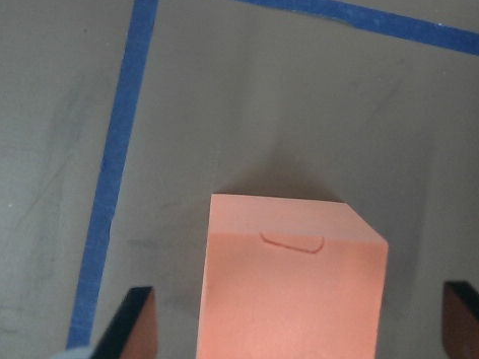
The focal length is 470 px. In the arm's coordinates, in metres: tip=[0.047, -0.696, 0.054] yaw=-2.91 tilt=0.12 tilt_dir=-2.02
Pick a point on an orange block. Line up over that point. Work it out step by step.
Orange block: at (293, 281)
Where the gripper would land: (295, 294)
Offset right in the image ≈ -0.002 m
Offset up in the image ≈ 0.007 m
Image right, in the arm's axes = (cos(yaw), sin(yaw)) = (cos(-2.91), sin(-2.91)) = (-0.973, -0.230)
Image up, in the arm's axes = (-sin(yaw), cos(yaw)) = (0.230, -0.973)
Move = offset right × image right + offset up × image up = -0.002 × (-0.973, -0.230) + 0.007 × (0.230, -0.973) = (0.004, -0.006) m
Target = tip + move = (0.047, -0.696) + (0.004, -0.006) = (0.051, -0.702) m
Distance to move = √(0.004² + (-0.006)²) = 0.007 m
Lined up before the move (within 0.02 m)? 0.007 < 0.02, so yes
